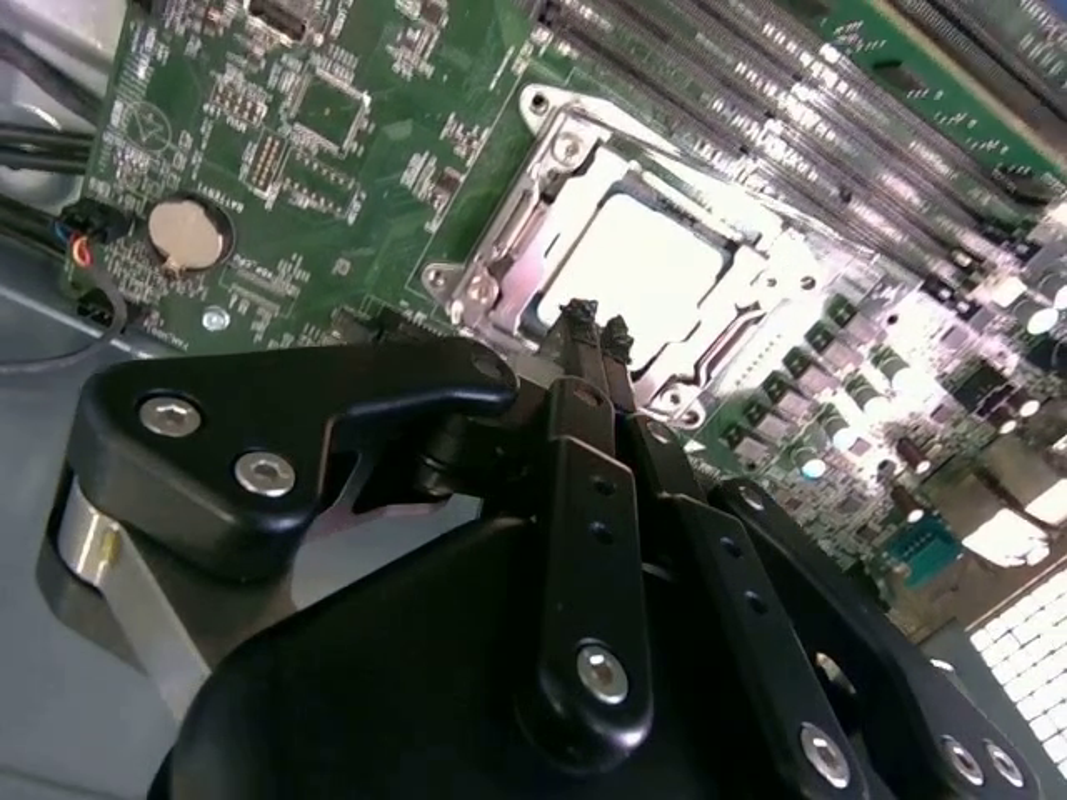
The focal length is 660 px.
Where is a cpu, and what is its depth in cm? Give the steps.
Position in the image: (644, 267)
Edges: (572, 251), (697, 316)
Apparent size = √((697 - 572)² + (316 - 251)²) = 141 px
Physical size ≈ 4.2 cm
Distance from the camera = focal length × physical size / apparent size = 660 × 4.2 / 141 = 19.7 cm
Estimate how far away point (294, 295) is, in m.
0.197
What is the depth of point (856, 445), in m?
0.226
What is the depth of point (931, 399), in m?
0.217
